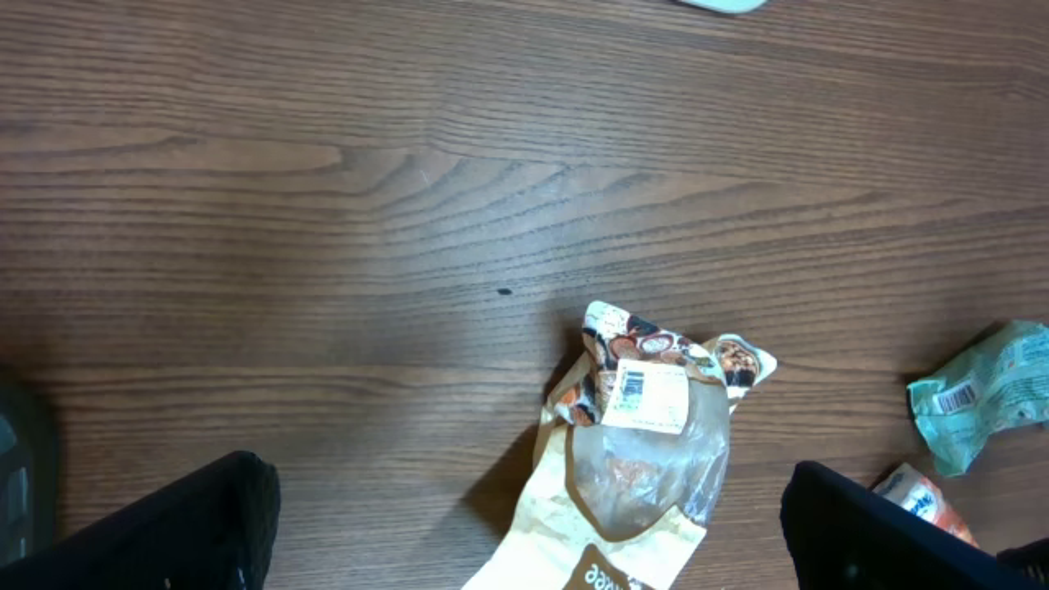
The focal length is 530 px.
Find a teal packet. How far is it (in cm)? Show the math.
Location: (980, 399)
Endpoints: (964, 353), (1010, 428)
Size in pixels = sqrt((1010 - 964)**2 + (428 - 353)**2) = 88 px
Real size ~ 6.1 cm
Depth = focal length * real size / size in pixels = 530 * 6.1 / 88 = 36.7 cm
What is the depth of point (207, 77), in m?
0.279
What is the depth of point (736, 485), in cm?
36.5
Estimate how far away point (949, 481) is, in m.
0.408
